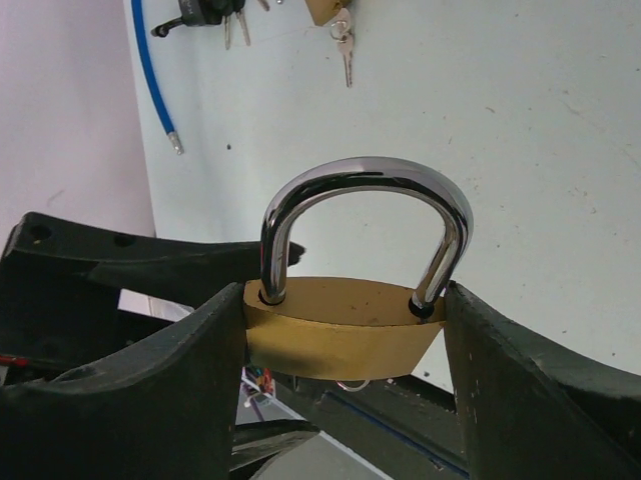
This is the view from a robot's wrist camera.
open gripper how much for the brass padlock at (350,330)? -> Approx. 5.5 cm.
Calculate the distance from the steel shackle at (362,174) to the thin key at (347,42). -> Approx. 30.2 cm.
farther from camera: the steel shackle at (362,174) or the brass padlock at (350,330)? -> The brass padlock.
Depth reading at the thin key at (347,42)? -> Approx. 36.2 cm.
